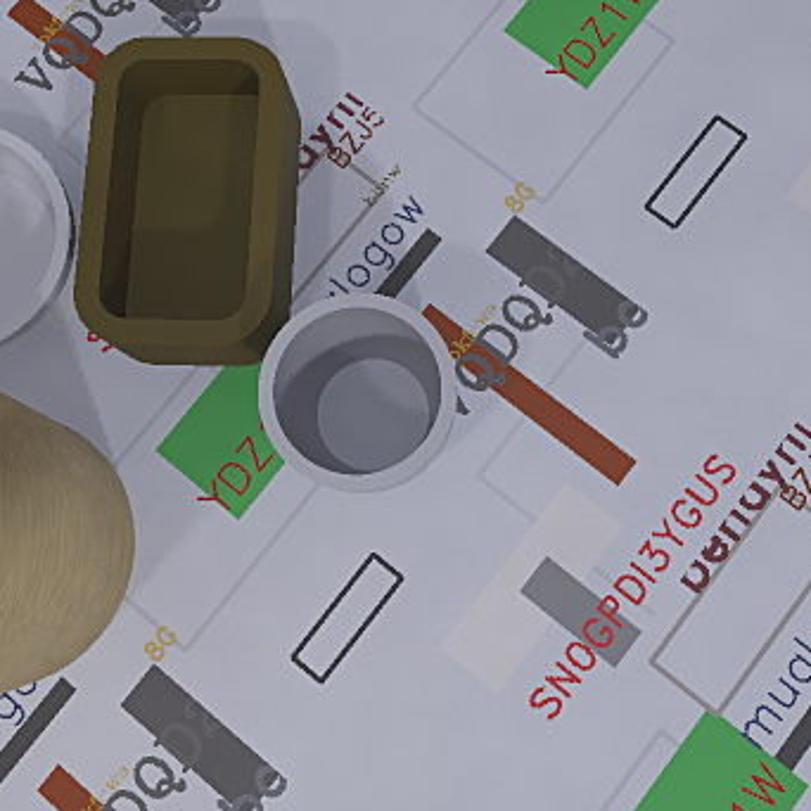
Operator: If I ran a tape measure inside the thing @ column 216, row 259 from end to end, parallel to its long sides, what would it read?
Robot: 0.077 metres.
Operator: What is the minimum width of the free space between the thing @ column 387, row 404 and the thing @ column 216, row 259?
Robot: 0.010 metres.
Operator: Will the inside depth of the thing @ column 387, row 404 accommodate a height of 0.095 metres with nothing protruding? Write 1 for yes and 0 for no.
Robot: 0
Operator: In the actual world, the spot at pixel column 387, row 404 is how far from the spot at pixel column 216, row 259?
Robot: 0.067 metres.
